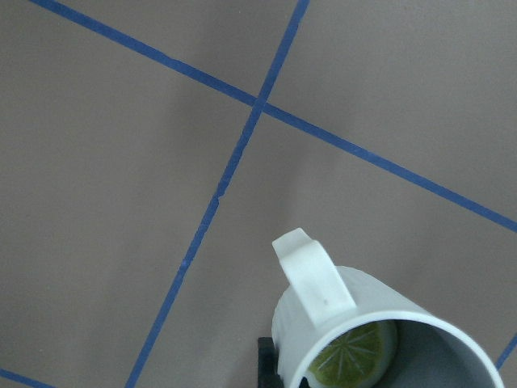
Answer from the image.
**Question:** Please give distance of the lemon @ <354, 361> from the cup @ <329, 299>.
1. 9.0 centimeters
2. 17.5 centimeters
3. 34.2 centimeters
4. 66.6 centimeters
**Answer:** 1.

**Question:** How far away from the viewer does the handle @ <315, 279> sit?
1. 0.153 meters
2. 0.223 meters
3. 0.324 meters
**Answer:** 1.

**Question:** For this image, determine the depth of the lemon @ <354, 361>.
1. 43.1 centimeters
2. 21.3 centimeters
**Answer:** 2.

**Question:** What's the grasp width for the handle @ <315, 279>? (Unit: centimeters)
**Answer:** 1.9 centimeters

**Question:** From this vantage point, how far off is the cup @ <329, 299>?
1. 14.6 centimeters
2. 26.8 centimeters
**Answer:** 1.

